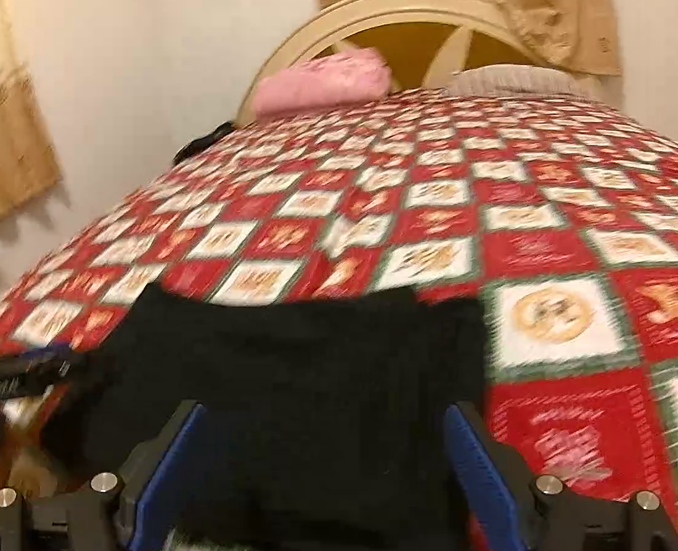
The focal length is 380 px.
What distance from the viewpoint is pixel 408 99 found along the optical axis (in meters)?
1.375

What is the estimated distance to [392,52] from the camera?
1575 millimetres

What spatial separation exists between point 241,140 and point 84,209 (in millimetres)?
950

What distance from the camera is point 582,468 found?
0.389 ft

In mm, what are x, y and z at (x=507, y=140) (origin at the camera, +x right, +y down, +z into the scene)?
(337, -274, 673)

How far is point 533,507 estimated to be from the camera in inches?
2.46

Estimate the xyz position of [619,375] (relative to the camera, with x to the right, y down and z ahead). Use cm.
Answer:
(14.0, 4.6, 14.6)

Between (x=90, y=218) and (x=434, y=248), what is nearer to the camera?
(x=434, y=248)

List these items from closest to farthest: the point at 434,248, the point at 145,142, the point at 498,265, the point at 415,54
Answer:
the point at 498,265
the point at 434,248
the point at 415,54
the point at 145,142

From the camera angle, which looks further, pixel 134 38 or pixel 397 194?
pixel 134 38

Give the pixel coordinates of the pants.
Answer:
(294, 403)

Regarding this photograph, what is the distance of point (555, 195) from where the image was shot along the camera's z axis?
0.412 metres

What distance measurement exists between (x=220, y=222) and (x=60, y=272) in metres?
0.324

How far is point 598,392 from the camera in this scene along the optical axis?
14.4cm

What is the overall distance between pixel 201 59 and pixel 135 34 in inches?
19.10

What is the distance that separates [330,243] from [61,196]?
64.89 inches

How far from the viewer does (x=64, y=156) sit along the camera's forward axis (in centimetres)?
139.0

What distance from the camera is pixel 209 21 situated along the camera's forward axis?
1708 mm
